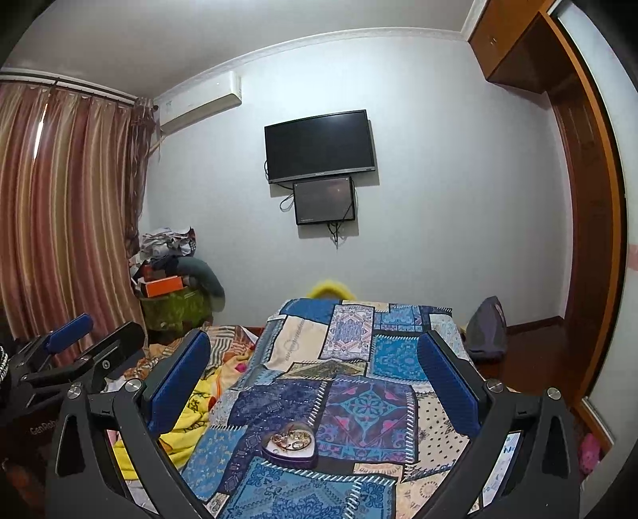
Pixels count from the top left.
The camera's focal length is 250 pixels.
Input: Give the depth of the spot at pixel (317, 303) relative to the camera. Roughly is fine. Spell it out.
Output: three feet
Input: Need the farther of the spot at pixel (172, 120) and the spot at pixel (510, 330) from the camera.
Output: the spot at pixel (172, 120)
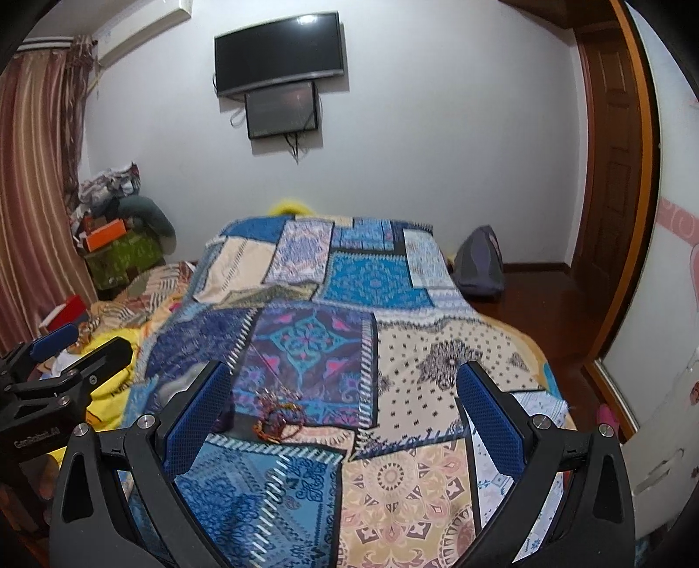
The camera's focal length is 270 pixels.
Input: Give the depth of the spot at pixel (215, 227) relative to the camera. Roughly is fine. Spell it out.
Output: five feet
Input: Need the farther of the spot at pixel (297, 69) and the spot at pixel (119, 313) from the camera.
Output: the spot at pixel (297, 69)
